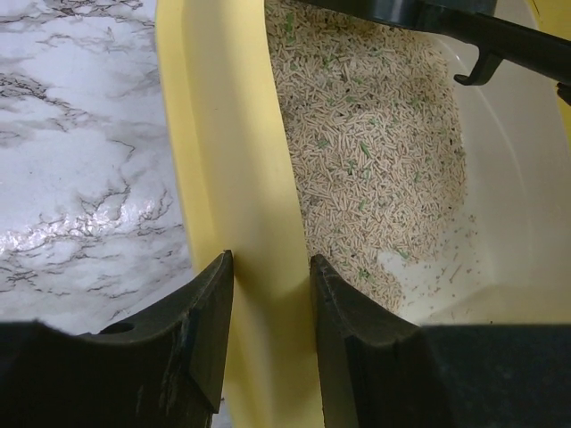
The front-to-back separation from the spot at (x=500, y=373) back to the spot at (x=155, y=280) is 7.9 inches.
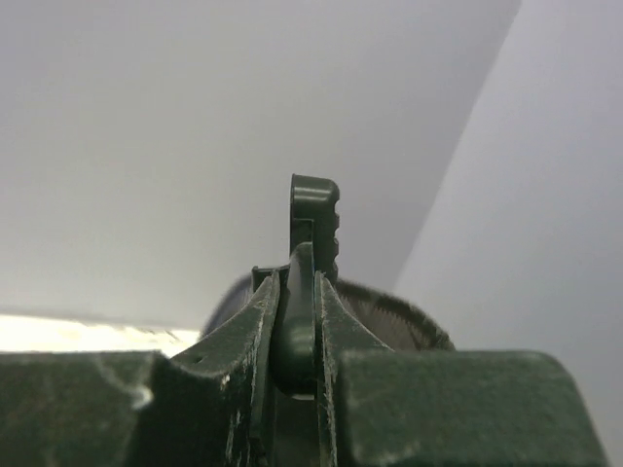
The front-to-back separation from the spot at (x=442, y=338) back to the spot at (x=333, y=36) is 3.4 inches.
